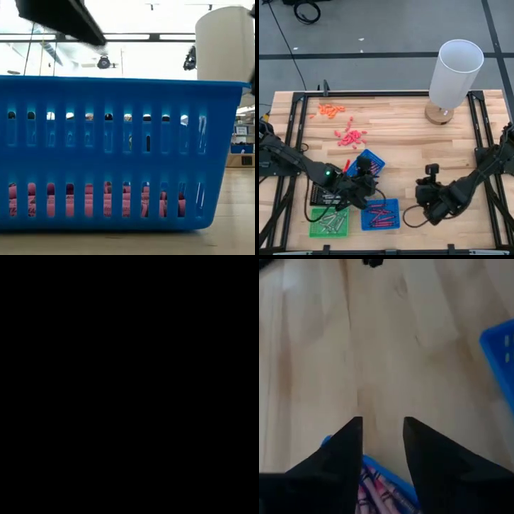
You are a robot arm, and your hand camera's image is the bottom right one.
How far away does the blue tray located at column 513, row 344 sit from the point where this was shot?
0.201 m
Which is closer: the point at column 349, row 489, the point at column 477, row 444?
The point at column 349, row 489
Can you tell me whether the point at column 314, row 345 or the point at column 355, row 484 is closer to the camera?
The point at column 355, row 484
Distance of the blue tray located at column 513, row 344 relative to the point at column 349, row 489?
0.191 m
